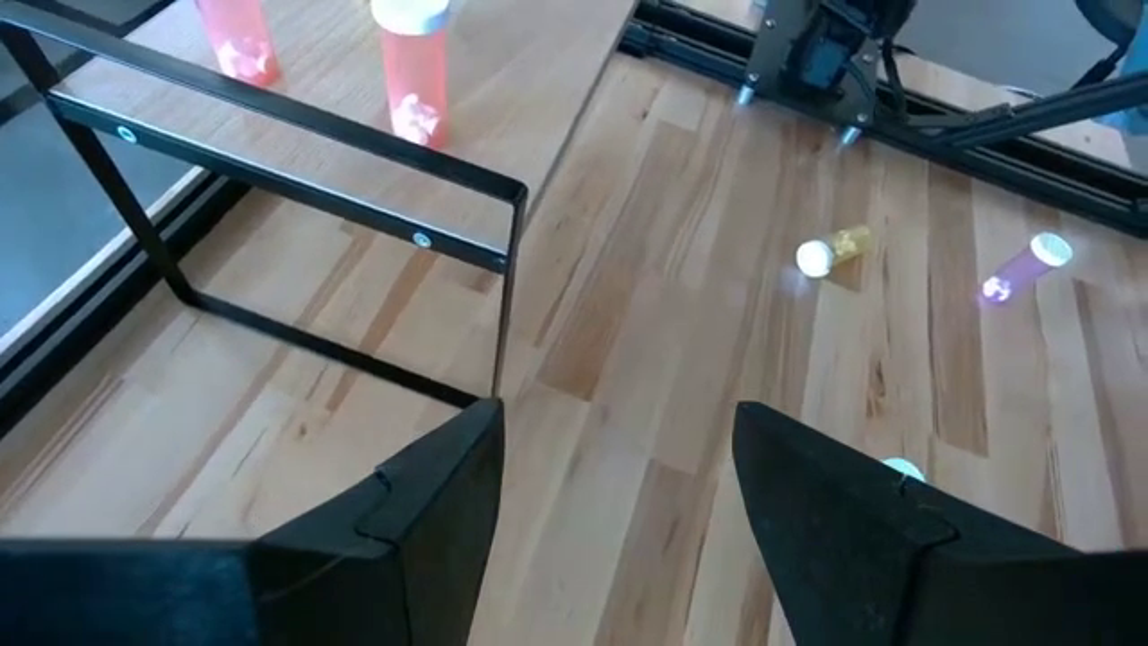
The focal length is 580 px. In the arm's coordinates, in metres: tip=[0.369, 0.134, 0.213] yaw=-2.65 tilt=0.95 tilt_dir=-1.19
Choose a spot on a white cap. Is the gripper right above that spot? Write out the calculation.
White cap: pixel (815, 253)
Going straight down, the gripper lands at: (529, 612)
Gap right in the picture: about 0.202 m
Gap up in the picture: about 0.247 m
Picture right, in the arm's axes = (cos(yaw), sin(yaw)) = (cos(-2.65), sin(-2.65)) = (-0.882, -0.472)
Picture up, in the arm's axes = (-sin(yaw), cos(yaw)) = (0.472, -0.882)
Move = gap right * picture right + gap up * picture up = 0.202 * (-0.882, -0.472) + 0.247 * (0.472, -0.882) = (-0.062, -0.313) m
Target = tip + move = (0.369, 0.134) + (-0.062, -0.313) = (0.307, -0.179) m
Distance to move = sqrt((-0.062)^2 + (-0.313)^2) = 0.319 m
Lined up (within 0.02 m)? 0.319 >= 0.02, so no
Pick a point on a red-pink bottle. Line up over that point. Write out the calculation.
Red-pink bottle: pixel (404, 56)
Going straight down, the gripper lands at: (529, 612)
Gap right in the picture: about -0.070 m
Gap up in the picture: about 0.155 m
Picture right, in the arm's axes = (cos(yaw), sin(yaw)) = (cos(-2.65), sin(-2.65)) = (-0.882, -0.472)
Picture up, in the arm's axes = (-sin(yaw), cos(yaw)) = (0.472, -0.882)
Move = gap right * picture right + gap up * picture up = -0.070 * (-0.882, -0.472) + 0.155 * (0.472, -0.882) = (0.135, -0.104) m
Target = tip + move = (0.369, 0.134) + (0.135, -0.104) = (0.504, 0.030) m
Distance to move = sqrt(0.135^2 + (-0.104)^2) = 0.170 m
Lined up to begin with (within 0.02 m)? 0.170 >= 0.02, so no
